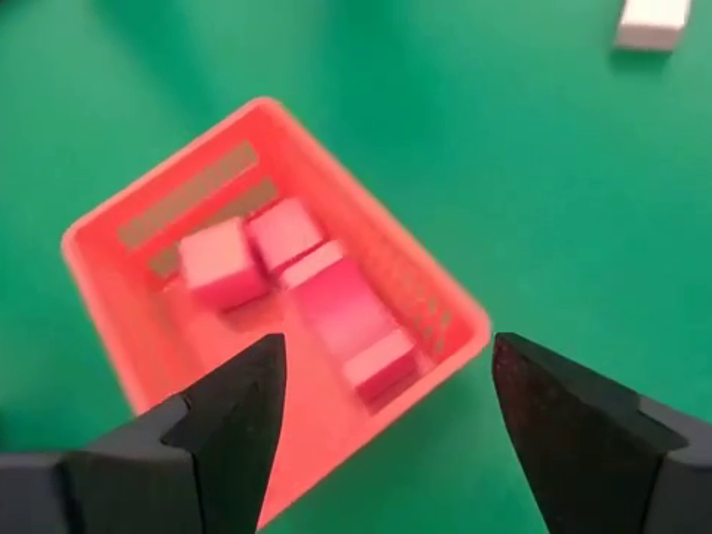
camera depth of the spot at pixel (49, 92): 13.3 in
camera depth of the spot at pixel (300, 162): 8.4 in
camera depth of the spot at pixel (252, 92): 11.7 in
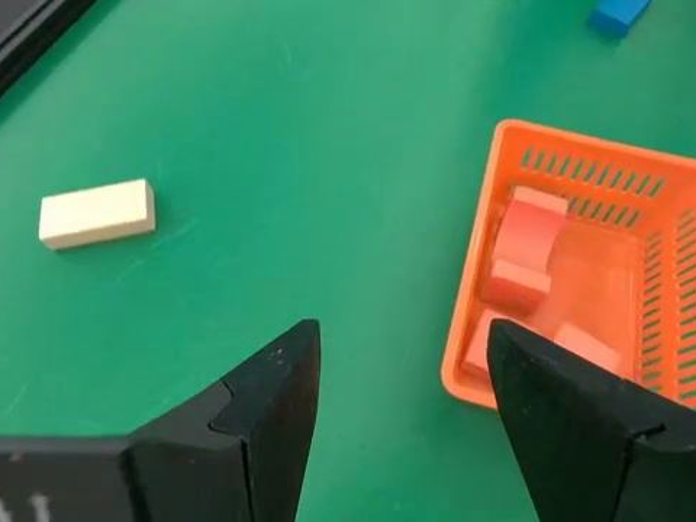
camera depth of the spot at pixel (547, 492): 3.1 in
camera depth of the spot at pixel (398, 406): 9.1 in
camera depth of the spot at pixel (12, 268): 10.8 in
